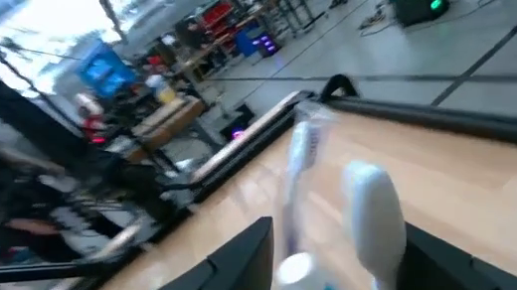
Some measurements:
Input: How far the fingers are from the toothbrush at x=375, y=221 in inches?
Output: I'd put it at 1.1 in.
